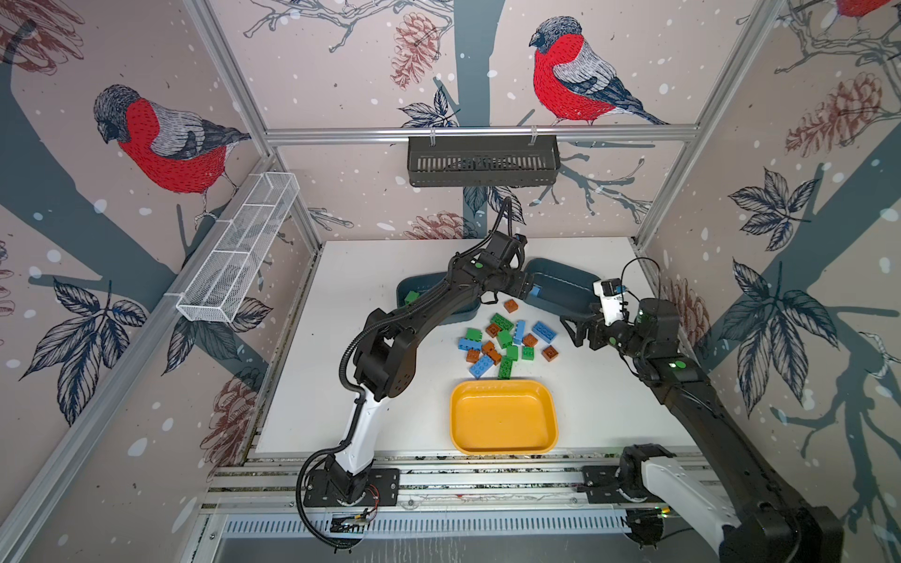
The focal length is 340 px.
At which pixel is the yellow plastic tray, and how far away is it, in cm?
(489, 416), 84.5 cm
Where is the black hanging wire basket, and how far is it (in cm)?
(458, 161), 110.2 cm
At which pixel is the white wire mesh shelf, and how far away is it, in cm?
(220, 283), 73.2 cm
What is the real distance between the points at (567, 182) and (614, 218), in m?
0.259
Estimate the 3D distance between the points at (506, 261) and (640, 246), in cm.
79.5
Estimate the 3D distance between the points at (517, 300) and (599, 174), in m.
0.487
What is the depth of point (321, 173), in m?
1.080
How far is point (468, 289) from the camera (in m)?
0.641
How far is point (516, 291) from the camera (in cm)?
82.2
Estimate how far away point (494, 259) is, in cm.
72.3
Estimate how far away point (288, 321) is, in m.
1.101
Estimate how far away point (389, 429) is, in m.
0.840
